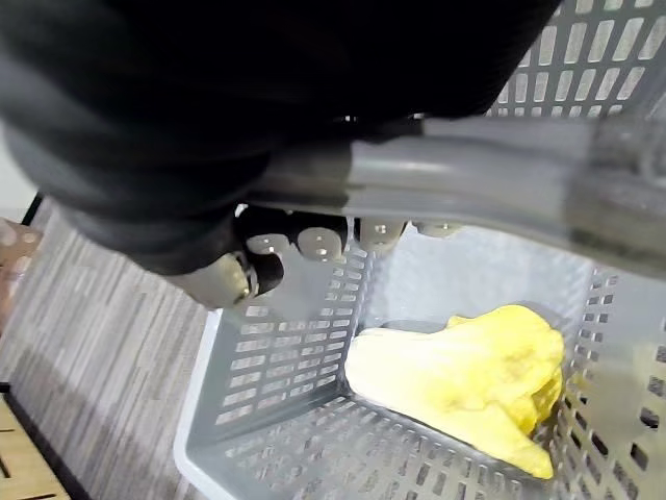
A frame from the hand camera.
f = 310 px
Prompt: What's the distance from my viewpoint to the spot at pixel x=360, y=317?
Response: ~0.367 m

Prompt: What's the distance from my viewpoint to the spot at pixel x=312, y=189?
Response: ~0.068 m

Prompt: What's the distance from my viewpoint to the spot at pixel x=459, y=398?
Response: ~0.278 m

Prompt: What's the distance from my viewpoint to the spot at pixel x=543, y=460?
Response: ~0.238 m

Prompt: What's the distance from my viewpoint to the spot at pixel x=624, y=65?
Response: ~0.176 m

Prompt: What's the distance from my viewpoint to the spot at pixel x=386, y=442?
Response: ~0.260 m

